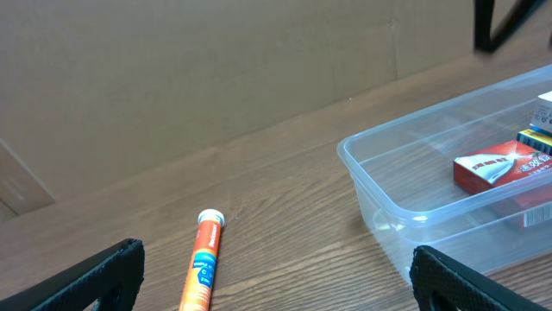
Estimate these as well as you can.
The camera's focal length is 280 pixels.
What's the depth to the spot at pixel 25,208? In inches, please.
24 inches
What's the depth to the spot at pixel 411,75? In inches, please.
25 inches
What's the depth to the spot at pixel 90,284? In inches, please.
3 inches
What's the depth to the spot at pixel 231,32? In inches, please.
21 inches
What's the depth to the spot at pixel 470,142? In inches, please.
12 inches
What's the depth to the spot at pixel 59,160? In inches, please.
23 inches
